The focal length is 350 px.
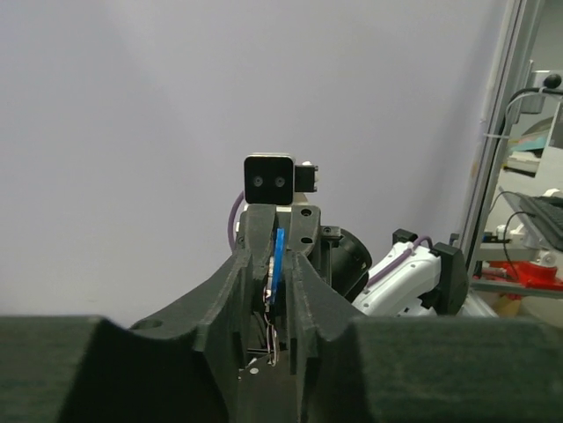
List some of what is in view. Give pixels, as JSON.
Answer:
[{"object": "blue-tagged key", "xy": [278, 255]}]

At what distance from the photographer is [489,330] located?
0.033 metres

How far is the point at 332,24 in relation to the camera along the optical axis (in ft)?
1.920

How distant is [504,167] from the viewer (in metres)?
3.666

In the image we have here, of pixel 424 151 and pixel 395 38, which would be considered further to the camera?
pixel 424 151

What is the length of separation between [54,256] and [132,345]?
2.851 ft

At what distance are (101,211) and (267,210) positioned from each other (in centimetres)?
59.4

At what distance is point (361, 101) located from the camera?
2.037 feet

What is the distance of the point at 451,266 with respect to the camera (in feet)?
1.435

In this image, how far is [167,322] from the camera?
0.240ft

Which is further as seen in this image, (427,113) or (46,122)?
(46,122)

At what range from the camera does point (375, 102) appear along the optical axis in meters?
0.620

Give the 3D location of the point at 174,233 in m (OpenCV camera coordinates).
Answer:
(-0.231, 0.038, 0.723)

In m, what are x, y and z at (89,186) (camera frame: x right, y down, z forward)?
(-0.402, -0.060, 0.704)

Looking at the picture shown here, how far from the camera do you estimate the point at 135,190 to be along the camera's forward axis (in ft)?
2.297

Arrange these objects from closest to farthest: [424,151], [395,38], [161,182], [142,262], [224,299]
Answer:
[224,299] → [395,38] → [424,151] → [161,182] → [142,262]

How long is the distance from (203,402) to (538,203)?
886 millimetres

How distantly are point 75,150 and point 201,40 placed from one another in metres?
0.335
